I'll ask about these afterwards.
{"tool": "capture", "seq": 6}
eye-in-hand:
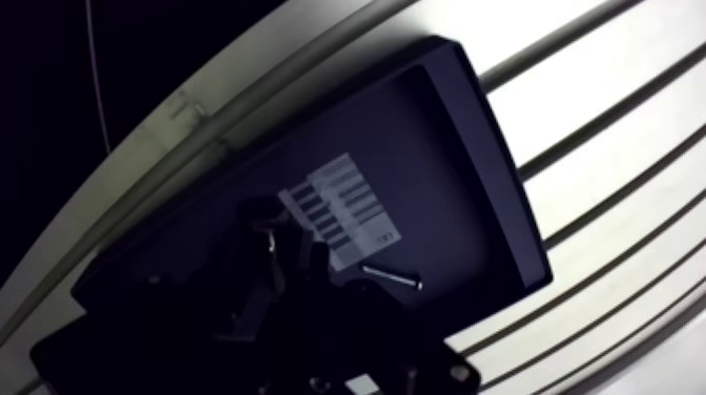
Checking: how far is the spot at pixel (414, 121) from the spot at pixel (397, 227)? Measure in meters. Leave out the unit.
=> 0.050
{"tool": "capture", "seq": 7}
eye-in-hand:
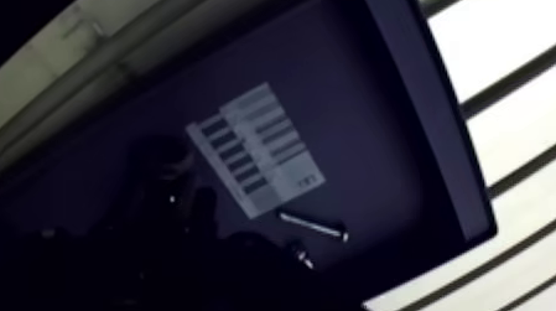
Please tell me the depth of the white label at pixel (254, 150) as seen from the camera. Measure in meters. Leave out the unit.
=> 0.184
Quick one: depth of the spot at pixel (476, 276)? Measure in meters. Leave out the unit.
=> 0.245
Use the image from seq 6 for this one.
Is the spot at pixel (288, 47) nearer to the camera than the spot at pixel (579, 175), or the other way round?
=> spot at pixel (288, 47)
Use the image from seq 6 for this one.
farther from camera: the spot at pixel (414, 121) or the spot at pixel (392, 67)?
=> spot at pixel (414, 121)
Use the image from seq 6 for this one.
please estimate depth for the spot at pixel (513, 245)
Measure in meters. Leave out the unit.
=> 0.167
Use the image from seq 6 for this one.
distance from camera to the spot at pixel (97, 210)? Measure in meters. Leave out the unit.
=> 0.179
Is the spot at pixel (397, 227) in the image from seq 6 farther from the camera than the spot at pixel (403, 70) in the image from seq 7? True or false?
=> True.
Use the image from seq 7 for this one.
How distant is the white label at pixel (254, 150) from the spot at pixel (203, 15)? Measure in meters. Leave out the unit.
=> 0.055
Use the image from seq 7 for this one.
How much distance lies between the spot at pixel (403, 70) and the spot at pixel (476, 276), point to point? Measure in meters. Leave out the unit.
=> 0.153
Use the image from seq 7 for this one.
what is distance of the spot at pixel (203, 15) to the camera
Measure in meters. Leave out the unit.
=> 0.163
